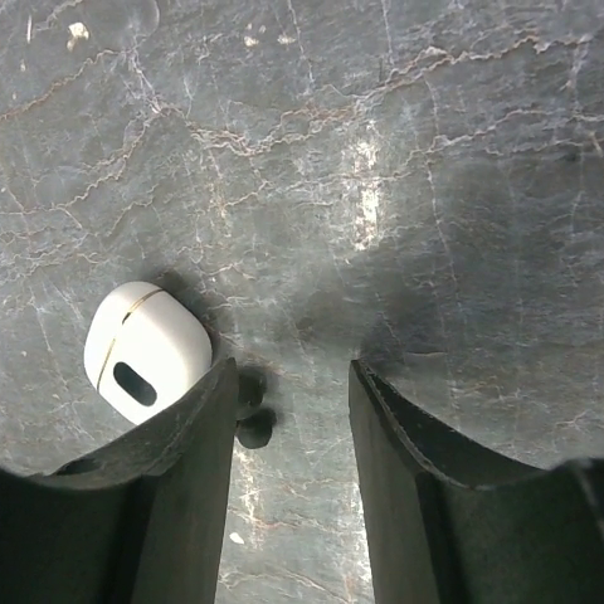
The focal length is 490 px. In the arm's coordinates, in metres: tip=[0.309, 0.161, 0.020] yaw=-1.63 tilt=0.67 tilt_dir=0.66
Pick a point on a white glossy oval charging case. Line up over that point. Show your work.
White glossy oval charging case: pixel (147, 349)
Going straight down, the gripper lands at: (311, 356)
Gap right in the picture ≈ -0.048 m
Gap up in the picture ≈ 0.001 m
Picture right, in the arm's axes = (cos(yaw), sin(yaw)) = (cos(-1.63), sin(-1.63)) = (-0.059, -0.998)
Picture up, in the arm's axes = (-sin(yaw), cos(yaw)) = (0.998, -0.059)
Move = gap right × picture right + gap up × picture up = -0.048 × (-0.059, -0.998) + 0.001 × (0.998, -0.059) = (0.004, 0.048) m
New position = tip + move = (0.309, 0.161) + (0.004, 0.048) = (0.313, 0.209) m
Length of the move = √(0.004² + 0.048²) = 0.048 m
Lined up before moving (within 0.02 m)? 0.048 ≥ 0.02, so no
